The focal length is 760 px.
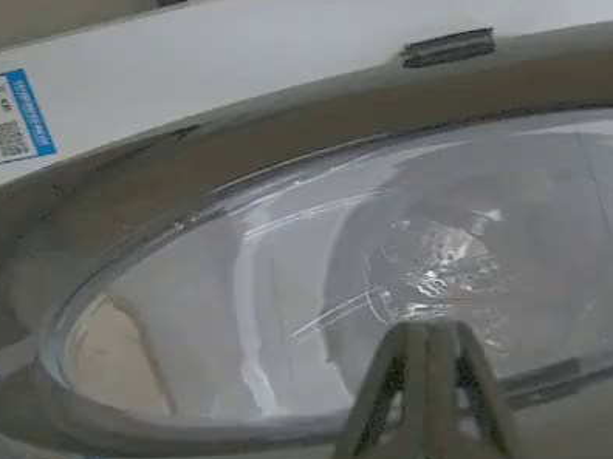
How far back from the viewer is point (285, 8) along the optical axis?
564mm

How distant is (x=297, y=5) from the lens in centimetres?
56.0

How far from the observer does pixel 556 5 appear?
19.42 inches

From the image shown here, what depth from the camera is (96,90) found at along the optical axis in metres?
0.642

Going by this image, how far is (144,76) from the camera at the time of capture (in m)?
0.623

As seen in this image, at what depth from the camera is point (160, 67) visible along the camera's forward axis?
616mm

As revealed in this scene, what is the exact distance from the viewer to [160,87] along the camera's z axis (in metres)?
0.621
